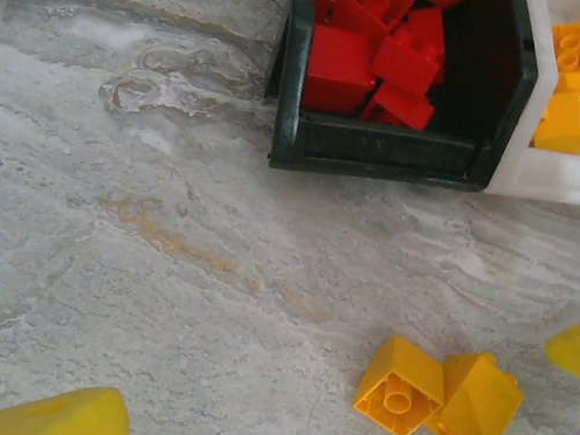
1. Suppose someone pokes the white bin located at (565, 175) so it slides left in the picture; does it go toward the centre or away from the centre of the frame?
toward the centre
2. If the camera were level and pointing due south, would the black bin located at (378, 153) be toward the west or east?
west
